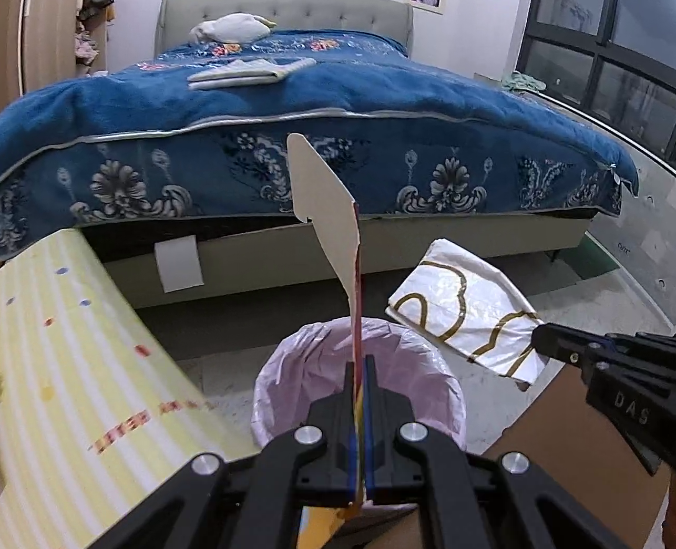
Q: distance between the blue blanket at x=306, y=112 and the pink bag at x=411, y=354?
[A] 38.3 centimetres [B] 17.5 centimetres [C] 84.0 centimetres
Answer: A
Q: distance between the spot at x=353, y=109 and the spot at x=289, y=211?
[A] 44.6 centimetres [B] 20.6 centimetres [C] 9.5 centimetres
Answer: B
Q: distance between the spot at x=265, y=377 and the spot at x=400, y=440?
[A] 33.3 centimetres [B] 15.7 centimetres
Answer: A
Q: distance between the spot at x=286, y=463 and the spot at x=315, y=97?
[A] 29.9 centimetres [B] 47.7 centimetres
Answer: B
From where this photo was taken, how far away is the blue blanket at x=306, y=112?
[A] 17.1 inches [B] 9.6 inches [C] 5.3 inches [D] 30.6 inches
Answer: A
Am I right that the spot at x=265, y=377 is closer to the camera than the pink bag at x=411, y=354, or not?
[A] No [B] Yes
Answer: B
